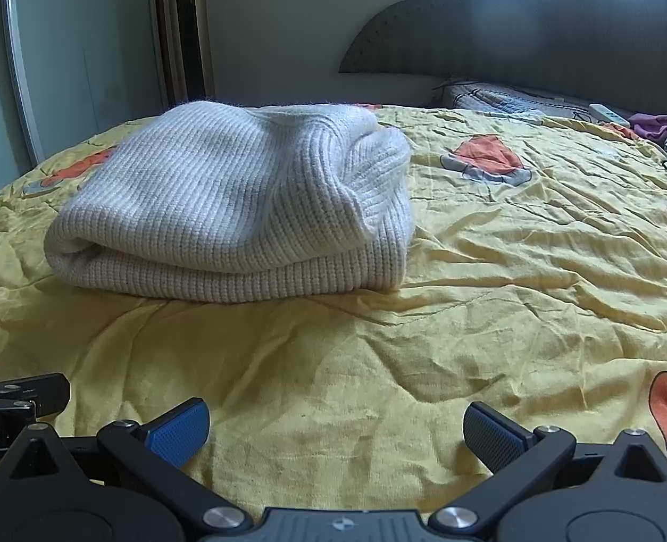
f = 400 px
<question>If I'm looking through this camera, how far away is pixel (561, 465), in cm?</question>
<answer>The distance between the camera and pixel (561, 465) comes out to 7.0 centimetres.</answer>
<question>If I'm looking through this camera, how far away is pixel (219, 126), in cm?</question>
<answer>The distance between the camera and pixel (219, 126) comes out to 29.0 centimetres.</answer>
<question>If I'm looking through this camera, how far away is pixel (539, 448), in cm?</question>
<answer>The distance between the camera and pixel (539, 448) comes out to 7.5 centimetres.</answer>
<question>If I'm looking through this camera, how far away is pixel (288, 310), in cm?</question>
<answer>The distance between the camera and pixel (288, 310) comes out to 21.9 centimetres.</answer>
<question>If I'm looking through this camera, how far away is pixel (145, 245), in cm?</question>
<answer>The distance between the camera and pixel (145, 245) comes out to 19.8 centimetres.</answer>
<question>If I'm looking through this camera, how far away is pixel (634, 54), in cm?</question>
<answer>The distance between the camera and pixel (634, 54) comes out to 107.8 centimetres.</answer>
<question>how far between pixel (561, 465) and pixel (539, 448)
I need it in cm.</question>
<answer>In the real scene, pixel (561, 465) and pixel (539, 448) are separated by 0.7 centimetres, point to point.</answer>
